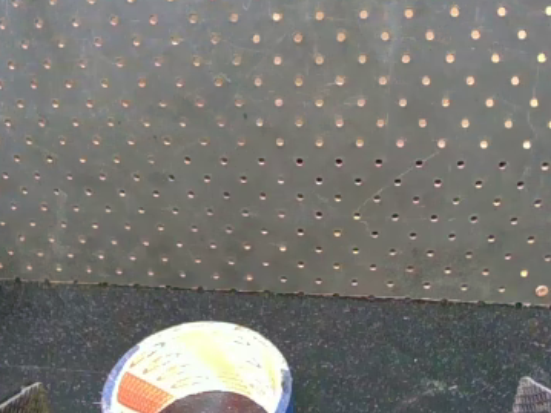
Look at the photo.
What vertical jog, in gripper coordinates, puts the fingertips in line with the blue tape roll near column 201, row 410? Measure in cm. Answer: Down 15cm
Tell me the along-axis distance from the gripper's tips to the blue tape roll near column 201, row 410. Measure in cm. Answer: 13cm
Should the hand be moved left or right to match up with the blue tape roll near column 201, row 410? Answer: Left
